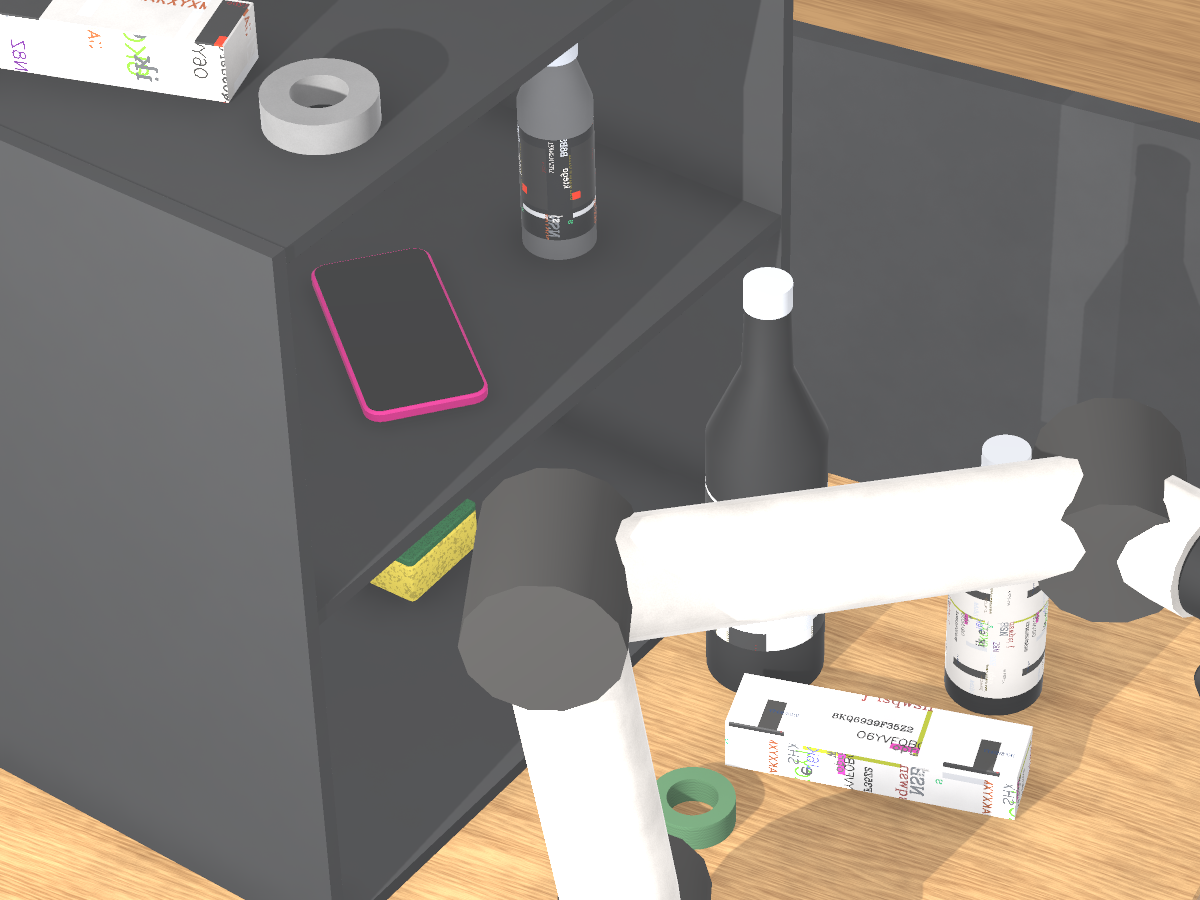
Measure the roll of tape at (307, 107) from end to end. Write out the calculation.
True span ≈ 6.3 cm
Edges: (260, 111), (379, 101)
Span in pixels = sqrt((379 - 260)^2 + (111 - 101)^2) = 119 px
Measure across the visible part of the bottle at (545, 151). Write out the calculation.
True span ≈ 4.6 cm
Edges: (518, 153), (594, 150)
Span in pixels = sqrt((594 - 518)^2 + (153 - 150)^2) = 76 px
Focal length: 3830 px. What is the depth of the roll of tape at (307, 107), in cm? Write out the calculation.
Distance from the camera = focal length * true span / span in pixels = 3830 * 6.3 / 119 = 202.8 cm
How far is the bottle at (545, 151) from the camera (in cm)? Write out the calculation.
Distance from the camera = focal length * true span / span in pixels = 3830 * 4.6 / 76 = 231.8 cm
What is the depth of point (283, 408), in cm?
201.8
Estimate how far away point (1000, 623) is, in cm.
237.0
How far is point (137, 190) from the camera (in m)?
2.005
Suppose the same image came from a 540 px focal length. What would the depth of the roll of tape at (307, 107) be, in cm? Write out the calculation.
Distance from the camera = focal length * true span / span in pixels = 540 * 6.3 / 119 = 28.6 cm
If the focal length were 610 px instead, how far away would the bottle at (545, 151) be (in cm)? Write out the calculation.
Distance from the camera = focal length * true span / span in pixels = 610 * 4.6 / 76 = 36.9 cm
